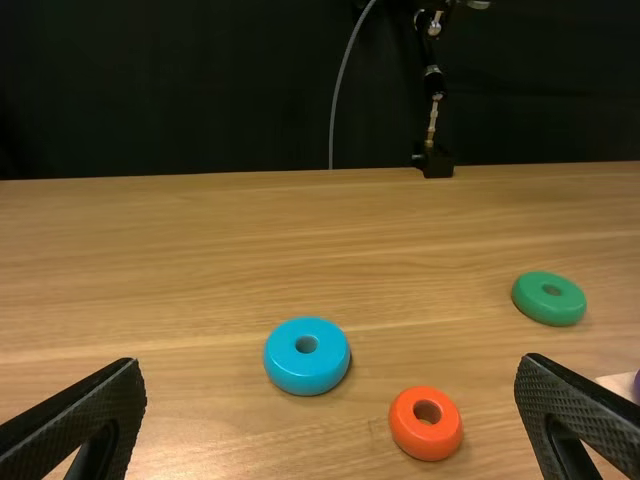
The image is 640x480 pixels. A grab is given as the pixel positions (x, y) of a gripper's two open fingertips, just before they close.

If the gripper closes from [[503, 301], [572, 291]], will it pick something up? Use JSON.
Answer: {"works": true}

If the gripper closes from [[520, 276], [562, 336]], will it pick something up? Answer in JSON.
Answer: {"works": true}

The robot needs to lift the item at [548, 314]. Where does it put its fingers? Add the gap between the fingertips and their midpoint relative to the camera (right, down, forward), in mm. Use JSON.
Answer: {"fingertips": [[500, 286], [596, 323]], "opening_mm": 79, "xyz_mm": [196, 58, 343]}

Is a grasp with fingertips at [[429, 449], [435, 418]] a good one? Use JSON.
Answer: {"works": false, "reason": "too_narrow"}

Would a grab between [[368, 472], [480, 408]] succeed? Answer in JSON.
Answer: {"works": true}

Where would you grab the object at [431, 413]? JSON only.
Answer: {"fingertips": [[371, 411], [478, 454]]}

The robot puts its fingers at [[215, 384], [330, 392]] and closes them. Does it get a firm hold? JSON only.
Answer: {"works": false, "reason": "finger_hits_object"}

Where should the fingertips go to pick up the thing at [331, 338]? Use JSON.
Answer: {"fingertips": [[250, 361], [363, 361]]}

